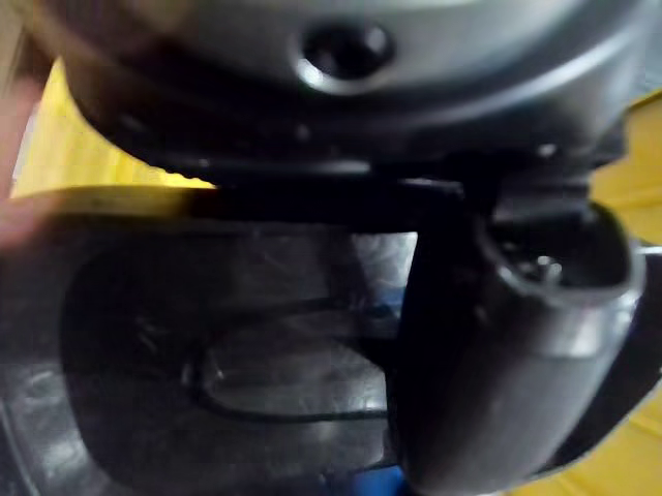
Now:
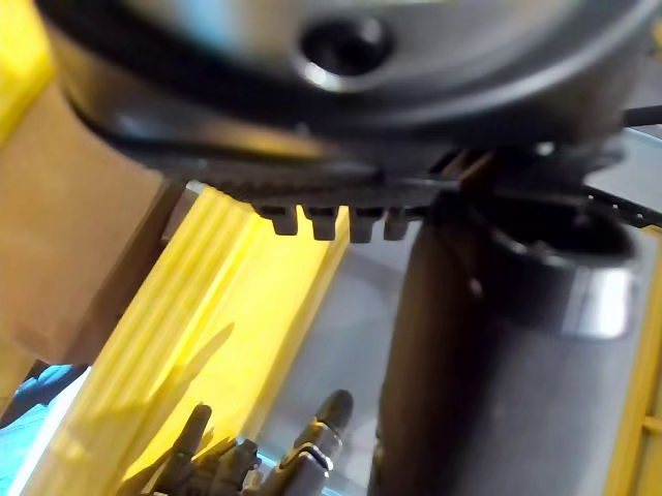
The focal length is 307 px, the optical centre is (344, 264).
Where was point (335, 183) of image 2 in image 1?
on the gripper
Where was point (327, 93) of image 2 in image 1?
moved
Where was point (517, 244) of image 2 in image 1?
on the gripper
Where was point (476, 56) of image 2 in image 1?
moved
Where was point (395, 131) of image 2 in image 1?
on the gripper
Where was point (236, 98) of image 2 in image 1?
on the gripper
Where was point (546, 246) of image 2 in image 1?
on the gripper
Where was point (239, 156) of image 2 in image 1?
on the gripper
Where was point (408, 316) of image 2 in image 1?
on the gripper
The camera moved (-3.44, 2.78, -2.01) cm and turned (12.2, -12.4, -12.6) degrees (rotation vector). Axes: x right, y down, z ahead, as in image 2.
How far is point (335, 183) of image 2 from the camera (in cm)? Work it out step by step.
In image 1: it moves with the camera, so can't triangulate
Depth by eye ≈ 6.1 cm
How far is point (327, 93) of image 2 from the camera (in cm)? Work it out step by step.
In image 1: it moved, so can't triangulate
Depth by eye ≈ 4.4 cm
